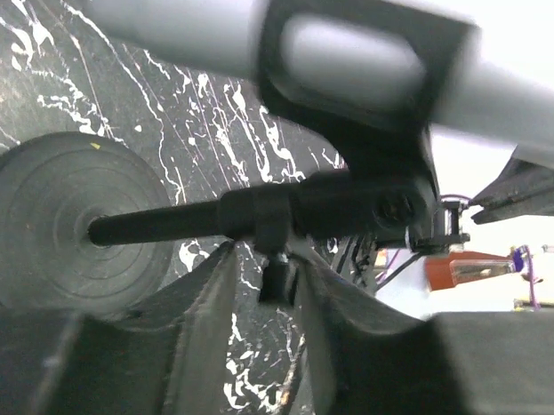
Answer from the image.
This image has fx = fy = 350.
### what depth is the clip at (375, 125) at
Roughly is fine.
3 inches

### Estimate how far from the lens point (378, 118) is. Roughly is fine.
3 inches

### Taking depth into account, what's the distance between the small knob at (276, 280) and point (140, 23)? Roughly is fine.
3 inches

